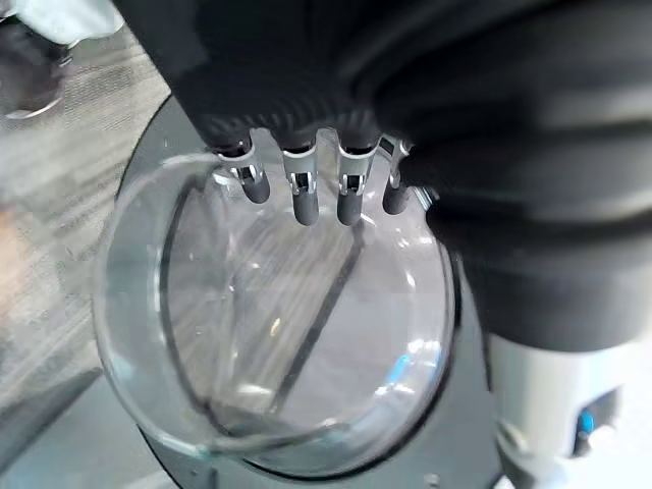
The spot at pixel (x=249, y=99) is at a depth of 8.0 cm.
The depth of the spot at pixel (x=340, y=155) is 14.4 cm.
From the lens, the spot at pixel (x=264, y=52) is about 6.6 cm away.
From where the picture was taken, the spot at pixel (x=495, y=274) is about 6.1 cm away.
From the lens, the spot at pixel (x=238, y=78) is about 7.4 cm away.
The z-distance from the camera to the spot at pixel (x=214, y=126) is 9.2 cm.
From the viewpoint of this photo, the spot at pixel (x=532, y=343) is 6.4 cm away.
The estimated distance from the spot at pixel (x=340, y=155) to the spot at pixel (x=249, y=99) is 6.9 cm.
